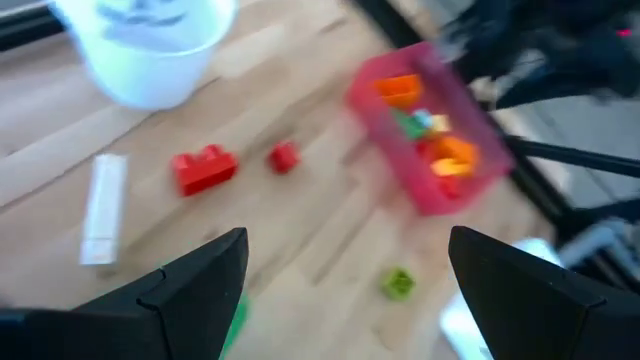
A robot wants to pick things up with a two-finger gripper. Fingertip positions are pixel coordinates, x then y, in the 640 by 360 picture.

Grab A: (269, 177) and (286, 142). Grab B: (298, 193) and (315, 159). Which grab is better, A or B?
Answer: A

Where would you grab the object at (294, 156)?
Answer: [[274, 144], [289, 178]]

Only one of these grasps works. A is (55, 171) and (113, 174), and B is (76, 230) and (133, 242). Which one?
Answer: B

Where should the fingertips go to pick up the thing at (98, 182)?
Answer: [[79, 215], [136, 217]]

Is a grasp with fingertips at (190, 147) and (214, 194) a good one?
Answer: Yes

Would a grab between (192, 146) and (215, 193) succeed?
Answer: Yes

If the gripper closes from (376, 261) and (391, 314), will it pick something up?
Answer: No

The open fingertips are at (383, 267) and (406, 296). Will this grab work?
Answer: Yes

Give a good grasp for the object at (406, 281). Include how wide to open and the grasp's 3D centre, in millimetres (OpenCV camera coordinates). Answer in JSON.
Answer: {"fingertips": [[385, 254], [402, 315]], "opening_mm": 79, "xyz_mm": [93, 133, 424]}

